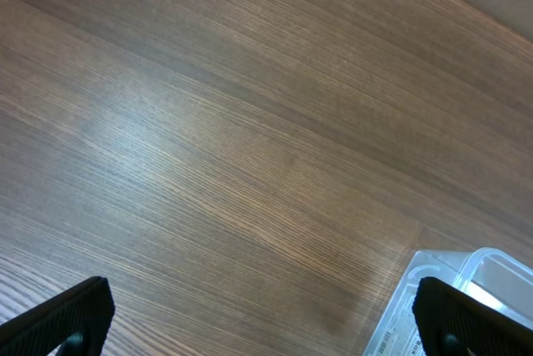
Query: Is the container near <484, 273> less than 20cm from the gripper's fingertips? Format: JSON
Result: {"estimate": false}
